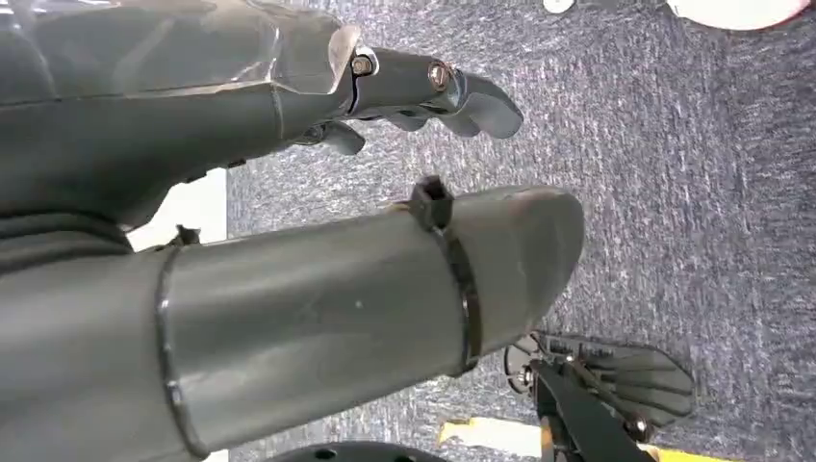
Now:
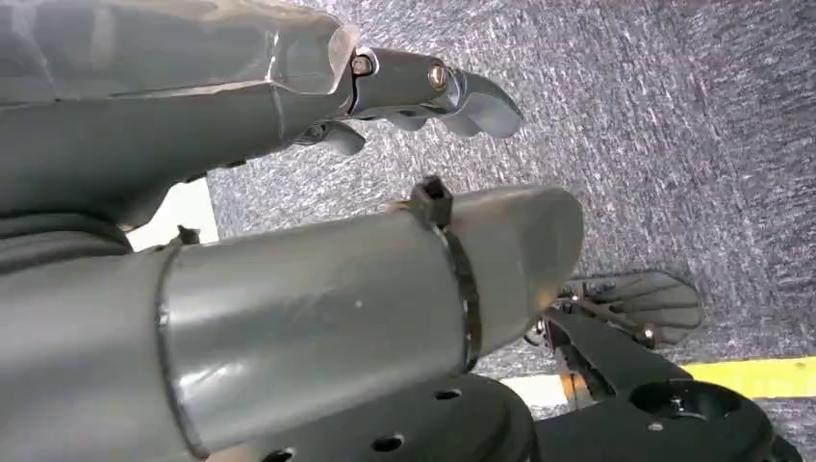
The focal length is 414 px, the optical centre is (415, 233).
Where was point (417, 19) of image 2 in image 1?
[470, 41]
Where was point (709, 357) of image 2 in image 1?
[691, 448]
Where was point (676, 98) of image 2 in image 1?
[715, 183]
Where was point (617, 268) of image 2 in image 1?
[617, 336]
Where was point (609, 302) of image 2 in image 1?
[602, 370]
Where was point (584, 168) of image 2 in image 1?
[606, 230]
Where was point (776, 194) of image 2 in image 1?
[795, 303]
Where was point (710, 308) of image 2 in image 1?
[703, 399]
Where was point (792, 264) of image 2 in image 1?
[796, 376]
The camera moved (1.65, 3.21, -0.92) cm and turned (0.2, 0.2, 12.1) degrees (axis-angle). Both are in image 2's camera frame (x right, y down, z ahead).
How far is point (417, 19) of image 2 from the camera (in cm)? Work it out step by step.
Match in image 1: (470, 41)
Lens distortion: small
Without the rotation = (470, 41) rotated by (-0.2, -0.2, -12.1) degrees = (427, 36)
Parallax in y = 36 - 19 = 17 px
Pixels from centre = 36 - 233 = -197 px
Depth = (focal length * move down - pixels from centre * move ahead) / parallax = (414 * 3.21 - (-197) * (-0.92)) / 17 = (1328.94 - 181.24) / 17 = 1147.7 / 17 = 67.5 cm
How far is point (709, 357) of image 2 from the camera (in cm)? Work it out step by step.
Match in image 1: (691, 448)
Lens distortion: small
Without the rotation = (691, 448) rotated by (-0.2, -0.2, -12.1) degrees = (728, 387)
Parallax in y = 387 - 357 = 30 px
Pixels from centre = 387 - 233 = 154 px
Depth = (focal length * move down - pixels from centre * move ahead) / parallax = (414 * 3.21 - 154 * (-0.92)) / 30 = (1328.94 - (-141.68)) / 30 = 1470.62 / 30 = 49.0 cm
